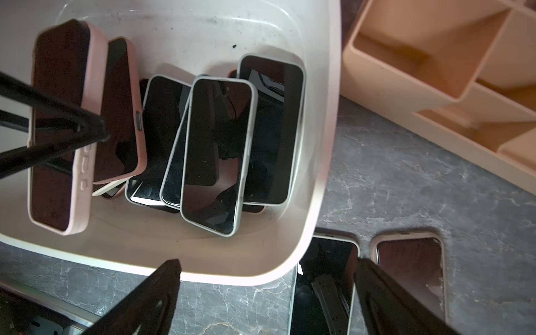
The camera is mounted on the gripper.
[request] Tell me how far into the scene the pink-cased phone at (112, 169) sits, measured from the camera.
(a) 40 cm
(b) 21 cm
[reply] b
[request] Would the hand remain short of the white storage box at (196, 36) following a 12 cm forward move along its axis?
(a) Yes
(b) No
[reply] a
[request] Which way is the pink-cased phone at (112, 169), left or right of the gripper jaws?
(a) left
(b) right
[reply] a
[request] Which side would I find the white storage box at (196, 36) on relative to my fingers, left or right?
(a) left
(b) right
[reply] a
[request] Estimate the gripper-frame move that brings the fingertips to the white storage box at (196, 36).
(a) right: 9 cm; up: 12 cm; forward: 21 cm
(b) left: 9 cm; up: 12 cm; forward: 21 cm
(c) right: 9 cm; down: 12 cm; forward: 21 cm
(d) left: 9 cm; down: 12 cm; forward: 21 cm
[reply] b
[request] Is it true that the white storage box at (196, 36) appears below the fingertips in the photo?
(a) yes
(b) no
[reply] b
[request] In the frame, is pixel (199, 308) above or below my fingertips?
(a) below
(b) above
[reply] a
